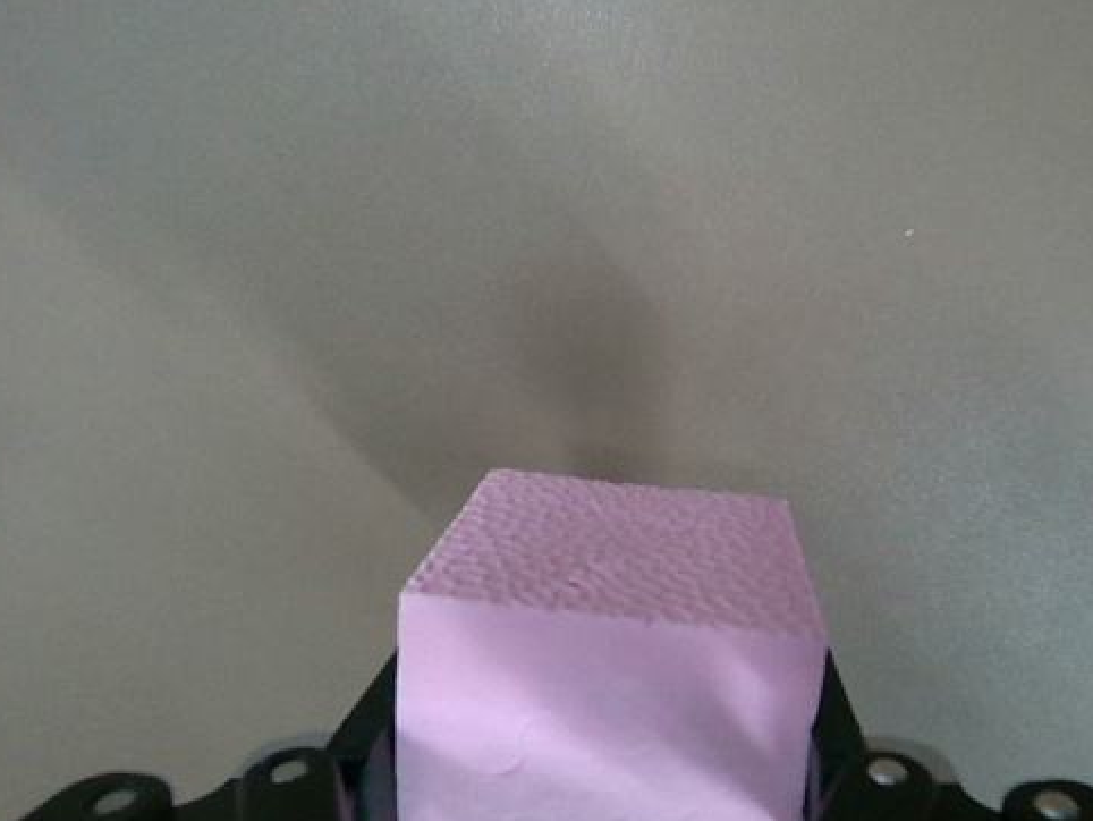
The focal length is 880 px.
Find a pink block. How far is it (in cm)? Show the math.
Position in the image: (611, 645)
Edge pixels: (400, 694), (815, 699)
Size in the image = sqrt((815 - 400)^2 + (699 - 694)^2) = 415 px
Real size: about 5.9 cm
Distance = focal length * real size / size in the image = 880 * 5.9 / 415 = 12.5 cm
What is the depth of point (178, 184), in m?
0.225
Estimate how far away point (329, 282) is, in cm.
23.0
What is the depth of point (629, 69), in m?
0.215
